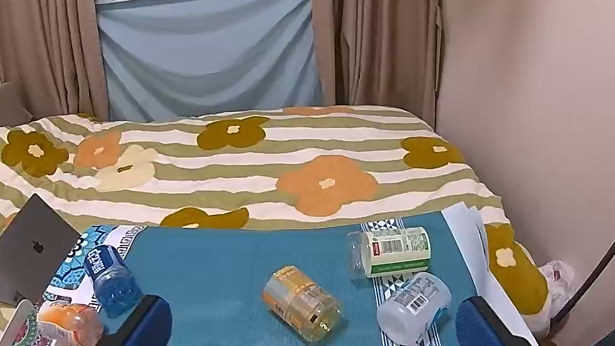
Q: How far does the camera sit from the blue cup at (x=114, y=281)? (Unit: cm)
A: 38.0 centimeters
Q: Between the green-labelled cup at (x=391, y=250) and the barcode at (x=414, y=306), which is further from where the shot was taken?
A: The green-labelled cup
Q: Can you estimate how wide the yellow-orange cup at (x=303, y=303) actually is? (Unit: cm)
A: 5.7 centimeters
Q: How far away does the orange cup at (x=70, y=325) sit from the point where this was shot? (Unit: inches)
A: 12.5 inches
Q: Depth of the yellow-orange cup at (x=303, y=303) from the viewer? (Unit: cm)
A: 35.6 centimeters
